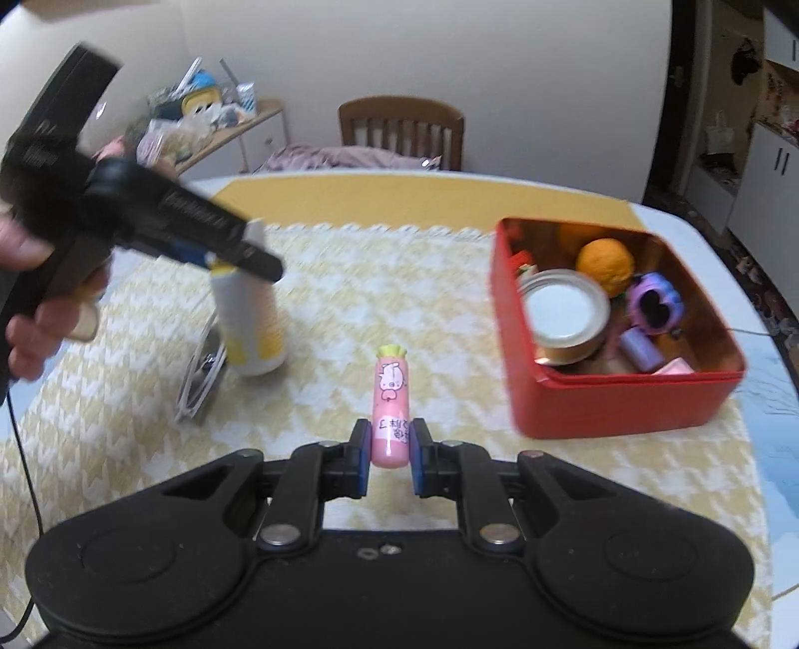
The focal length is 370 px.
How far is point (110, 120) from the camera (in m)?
0.63
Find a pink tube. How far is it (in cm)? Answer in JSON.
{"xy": [389, 411], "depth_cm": 15.5}
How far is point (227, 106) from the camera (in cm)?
87.0
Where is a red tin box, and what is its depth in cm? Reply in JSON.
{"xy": [584, 400], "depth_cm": 19.2}
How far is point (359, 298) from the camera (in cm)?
33.4
